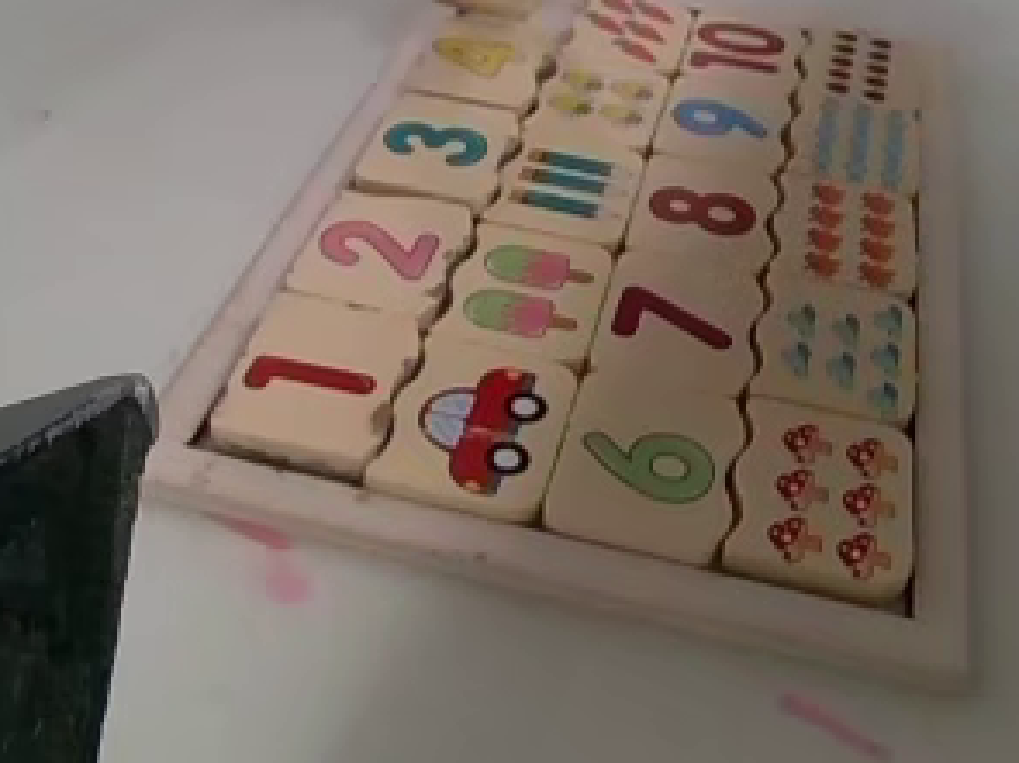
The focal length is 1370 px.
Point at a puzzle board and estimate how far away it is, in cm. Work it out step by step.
Location: (599, 326)
Edges: (284, 217), (960, 375)
Span in pixels = √((960 - 284)² + (375 - 217)²) = 694 px
True span ≈ 12.9 cm
Distance from the camera = focal length · true span / span in pixels = 1370 · 12.9 / 694 = 25.5 cm
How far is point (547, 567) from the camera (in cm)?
20.1
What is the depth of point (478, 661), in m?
0.191
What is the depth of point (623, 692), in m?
0.189
